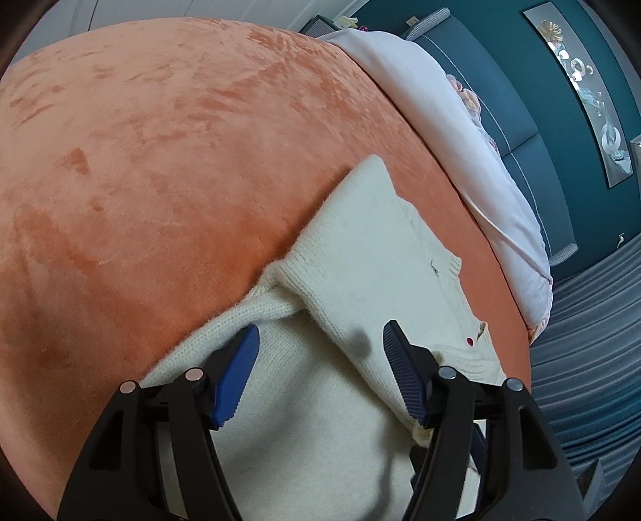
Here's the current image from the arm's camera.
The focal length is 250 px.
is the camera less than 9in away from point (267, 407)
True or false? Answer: true
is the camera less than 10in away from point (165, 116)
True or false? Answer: true
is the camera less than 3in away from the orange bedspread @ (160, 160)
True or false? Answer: false
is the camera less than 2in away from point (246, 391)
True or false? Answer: false
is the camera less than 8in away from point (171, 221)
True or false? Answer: true
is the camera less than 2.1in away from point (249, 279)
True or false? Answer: false
